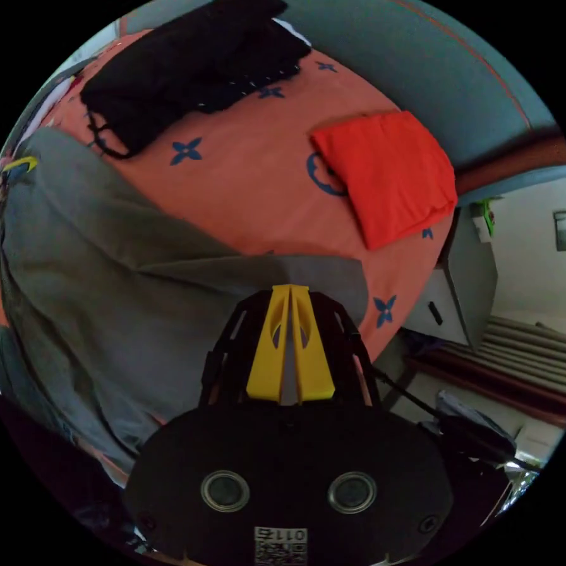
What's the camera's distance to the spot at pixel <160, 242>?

17.0 centimeters.

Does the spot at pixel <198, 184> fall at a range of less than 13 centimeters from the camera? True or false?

False.

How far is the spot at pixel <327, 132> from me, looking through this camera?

19.5 centimeters.

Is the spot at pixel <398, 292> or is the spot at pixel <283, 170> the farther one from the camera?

The spot at pixel <398, 292>.

